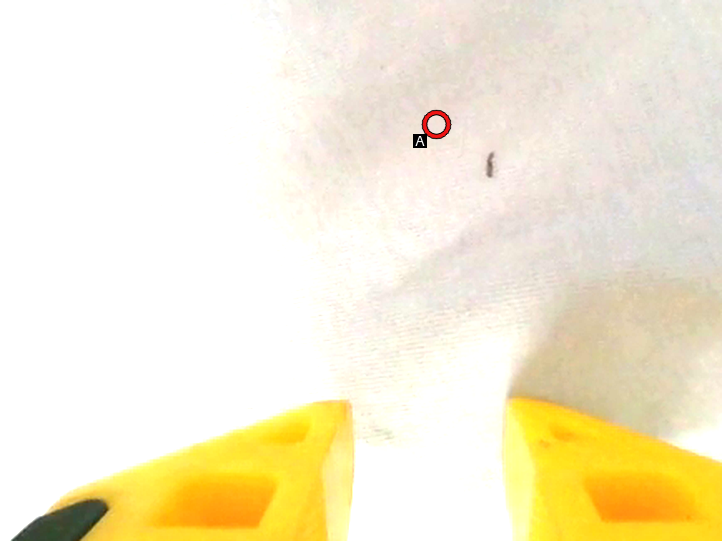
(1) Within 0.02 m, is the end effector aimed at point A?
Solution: No
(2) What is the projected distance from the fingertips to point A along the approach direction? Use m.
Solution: About 0.020 m along the axis.
